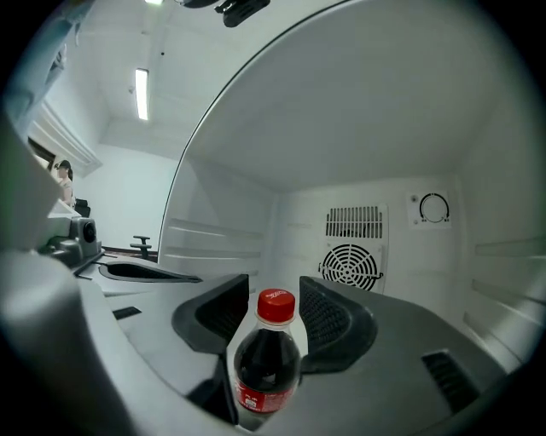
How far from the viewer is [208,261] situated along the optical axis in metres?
0.217

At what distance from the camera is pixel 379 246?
0.481 ft

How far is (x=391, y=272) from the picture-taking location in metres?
0.128

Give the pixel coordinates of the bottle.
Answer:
[266, 362]

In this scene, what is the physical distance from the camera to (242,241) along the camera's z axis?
10.47 inches

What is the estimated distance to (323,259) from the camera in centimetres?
19.5

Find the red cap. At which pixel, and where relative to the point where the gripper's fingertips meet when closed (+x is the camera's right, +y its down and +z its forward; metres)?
[275,306], offset (0.007, 0.006, -0.034)

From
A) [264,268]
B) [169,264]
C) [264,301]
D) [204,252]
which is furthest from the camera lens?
[264,268]

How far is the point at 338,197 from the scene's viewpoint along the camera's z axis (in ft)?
0.661

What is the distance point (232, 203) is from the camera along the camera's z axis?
251 millimetres

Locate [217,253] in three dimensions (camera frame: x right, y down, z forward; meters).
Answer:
(-0.112, 0.076, 0.230)

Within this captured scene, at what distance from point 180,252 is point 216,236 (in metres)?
0.070

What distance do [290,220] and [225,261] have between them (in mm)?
156

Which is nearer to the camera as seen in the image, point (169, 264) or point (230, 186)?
point (169, 264)

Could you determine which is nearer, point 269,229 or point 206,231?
point 206,231

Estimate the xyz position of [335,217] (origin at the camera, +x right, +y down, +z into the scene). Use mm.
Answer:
(97, 6, 198)

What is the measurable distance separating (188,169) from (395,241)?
338 mm

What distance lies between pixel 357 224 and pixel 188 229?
0.892 feet

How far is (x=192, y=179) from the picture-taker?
0.200 metres
